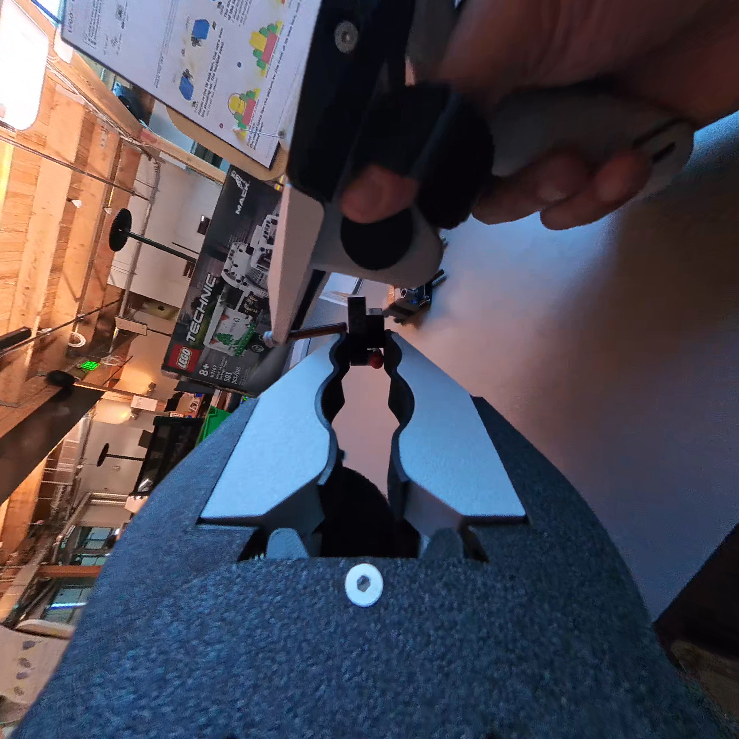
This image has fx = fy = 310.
[request] Quick check: how far is the axle seen at (316, 331) from the red pin seen at (375, 361)?
Options: 2.5 inches | 0.6 inches | 1.2 inches
[reply] 1.2 inches
[request] Camera-to-axle seen at (316, 331) range?
Options: 12.0 inches | 25.4 inches | 5.7 inches
[reply] 5.7 inches
[request] What is the depth value of the spot at (589, 131)?
Options: 7.6 inches | 3.9 inches | 29.7 inches | 15.0 inches
[reply] 3.9 inches
[request] Verify: the grey table seen at (560, 360) has smaller depth from the camera than the spot at (203, 30).
Options: Yes | No
[reply] Yes
[request] Less than 6 inches between the lens and the spot at (163, 492)?
Options: No | Yes
[reply] Yes
[request] Need depth of the red pin seen at (375, 361) from the camera.
Options: 5.4 inches | 1.3 inches | 0.7 inches | 2.7 inches
[reply] 5.4 inches
[request] Calculate the distance from the spot at (163, 492) to the grey table seen at (560, 360).
Options: 5.9 inches | 1.8 inches | 3.3 inches
[reply] 5.9 inches
[request] Depth estimate for the spot at (446, 721), please.
Options: 0.5 inches | 0.3 inches | 0.9 inches | 1.5 inches
[reply] 1.5 inches
